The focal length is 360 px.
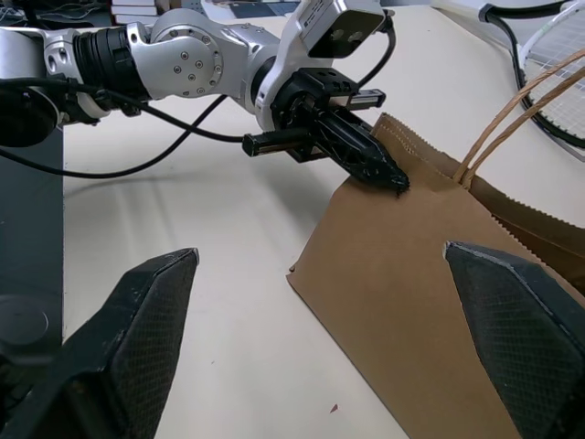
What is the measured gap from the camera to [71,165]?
0.337 metres

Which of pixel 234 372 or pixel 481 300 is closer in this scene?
pixel 481 300

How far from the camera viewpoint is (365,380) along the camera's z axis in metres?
0.251

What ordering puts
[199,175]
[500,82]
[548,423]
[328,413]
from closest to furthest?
1. [548,423]
2. [328,413]
3. [199,175]
4. [500,82]

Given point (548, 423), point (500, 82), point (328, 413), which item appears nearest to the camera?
point (548, 423)

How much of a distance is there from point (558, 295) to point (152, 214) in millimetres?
304

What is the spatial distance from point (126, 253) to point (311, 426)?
191 millimetres

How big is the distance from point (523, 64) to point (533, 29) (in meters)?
0.076

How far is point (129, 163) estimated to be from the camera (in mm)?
345

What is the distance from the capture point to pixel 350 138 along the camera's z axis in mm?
227

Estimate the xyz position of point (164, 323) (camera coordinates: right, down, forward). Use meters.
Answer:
(-0.026, 0.022, 0.076)

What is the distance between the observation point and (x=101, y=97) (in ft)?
0.832

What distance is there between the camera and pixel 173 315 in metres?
0.082

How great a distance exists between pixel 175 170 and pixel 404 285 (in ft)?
0.785

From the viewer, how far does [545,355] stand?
6.3 cm

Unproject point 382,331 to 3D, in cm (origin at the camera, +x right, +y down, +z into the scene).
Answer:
(6.0, 7.1, 22.7)

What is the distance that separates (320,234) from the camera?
25.8cm

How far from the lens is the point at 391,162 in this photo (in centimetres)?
21.3

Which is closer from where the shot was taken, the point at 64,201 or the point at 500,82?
the point at 64,201

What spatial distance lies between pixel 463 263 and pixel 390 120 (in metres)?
0.143

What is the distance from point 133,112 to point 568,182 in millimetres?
462

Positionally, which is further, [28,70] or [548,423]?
[28,70]

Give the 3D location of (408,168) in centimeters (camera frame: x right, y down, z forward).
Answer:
(6.9, -2.9, 20.8)
